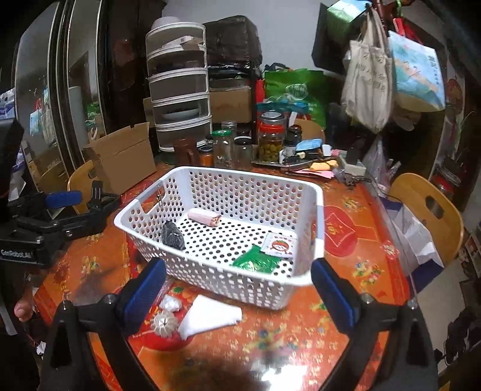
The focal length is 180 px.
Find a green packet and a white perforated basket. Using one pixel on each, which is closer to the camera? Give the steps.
Green packet: at (255, 261), depth ≈ 30.8 cm
White perforated basket: at (319, 217), depth ≈ 23.8 cm
Comparison: 23.8 < 30.8
Answer: white perforated basket
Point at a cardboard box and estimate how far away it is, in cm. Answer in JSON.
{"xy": [123, 156], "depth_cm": 51.0}
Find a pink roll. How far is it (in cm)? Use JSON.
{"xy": [204, 216], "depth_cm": 39.5}
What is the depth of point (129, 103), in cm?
94.1
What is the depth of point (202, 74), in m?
0.550
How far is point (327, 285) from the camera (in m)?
0.086
